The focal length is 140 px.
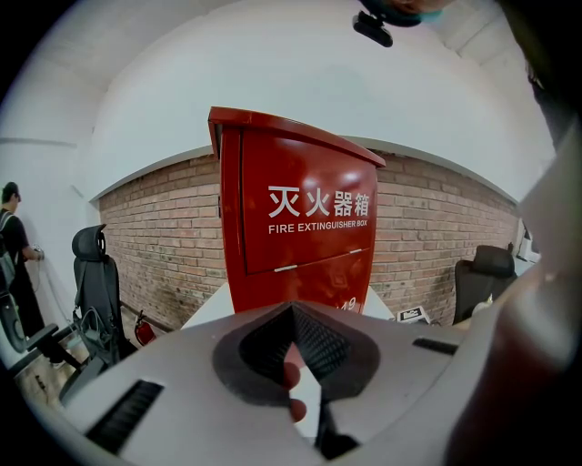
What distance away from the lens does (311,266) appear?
22.8 cm

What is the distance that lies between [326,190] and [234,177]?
5.52 inches

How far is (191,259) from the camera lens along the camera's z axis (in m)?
0.742

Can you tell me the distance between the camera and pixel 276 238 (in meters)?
0.192

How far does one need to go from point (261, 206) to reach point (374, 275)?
751mm

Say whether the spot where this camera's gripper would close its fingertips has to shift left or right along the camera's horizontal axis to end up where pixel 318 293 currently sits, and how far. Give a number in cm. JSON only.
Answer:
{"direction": "right", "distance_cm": 4.7}

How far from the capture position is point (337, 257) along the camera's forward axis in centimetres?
25.3

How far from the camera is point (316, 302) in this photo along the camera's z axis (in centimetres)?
24.8

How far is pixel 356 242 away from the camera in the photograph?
0.892ft

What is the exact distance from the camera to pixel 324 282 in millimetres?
248

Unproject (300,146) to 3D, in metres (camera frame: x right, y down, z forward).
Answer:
(0.016, -0.130, 0.183)

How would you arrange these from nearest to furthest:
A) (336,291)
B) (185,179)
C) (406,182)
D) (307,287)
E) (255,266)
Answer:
(255,266) < (307,287) < (336,291) < (406,182) < (185,179)

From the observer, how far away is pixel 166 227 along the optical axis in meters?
0.721

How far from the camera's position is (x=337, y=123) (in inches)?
16.65

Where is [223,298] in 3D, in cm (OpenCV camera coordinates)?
(-32.4, 31.6, 59.7)

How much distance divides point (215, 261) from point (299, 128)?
0.777 m

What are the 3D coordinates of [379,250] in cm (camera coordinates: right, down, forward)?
(47.2, 9.1, 64.1)

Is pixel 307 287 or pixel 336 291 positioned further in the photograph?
pixel 336 291

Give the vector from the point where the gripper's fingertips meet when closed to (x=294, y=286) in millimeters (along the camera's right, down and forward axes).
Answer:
(0, 34, 109)

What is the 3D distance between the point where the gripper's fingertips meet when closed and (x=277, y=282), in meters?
0.100

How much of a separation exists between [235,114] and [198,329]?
0.214 meters

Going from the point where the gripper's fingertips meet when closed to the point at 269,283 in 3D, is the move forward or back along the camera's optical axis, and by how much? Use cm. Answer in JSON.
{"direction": "forward", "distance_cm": 8.8}

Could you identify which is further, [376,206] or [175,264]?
[175,264]

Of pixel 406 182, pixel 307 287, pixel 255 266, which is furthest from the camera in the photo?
pixel 406 182

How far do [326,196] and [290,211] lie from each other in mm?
70

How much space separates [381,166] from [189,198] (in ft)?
2.902
